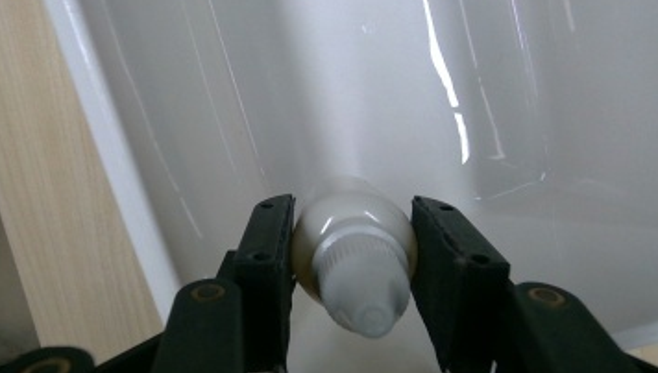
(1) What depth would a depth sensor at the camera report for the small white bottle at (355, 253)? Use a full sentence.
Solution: The small white bottle at (355, 253) sits 3.2 inches from the camera.
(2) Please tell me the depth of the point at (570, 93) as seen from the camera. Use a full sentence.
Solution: From the viewpoint of this photo, the point at (570, 93) is 8.8 inches away.
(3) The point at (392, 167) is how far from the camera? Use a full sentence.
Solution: The camera depth at the point at (392, 167) is 8.8 inches.
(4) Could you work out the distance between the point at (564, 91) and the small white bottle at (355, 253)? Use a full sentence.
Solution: The actual distance between the point at (564, 91) and the small white bottle at (355, 253) is close to 7.8 inches.
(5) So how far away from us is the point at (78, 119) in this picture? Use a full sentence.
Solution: The distance between the lens and the point at (78, 119) is 8.2 inches.
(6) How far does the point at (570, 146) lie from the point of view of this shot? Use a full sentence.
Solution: The depth of the point at (570, 146) is 8.9 inches.
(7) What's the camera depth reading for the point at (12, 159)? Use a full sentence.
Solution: The distance from the camera to the point at (12, 159) is 8.2 inches.
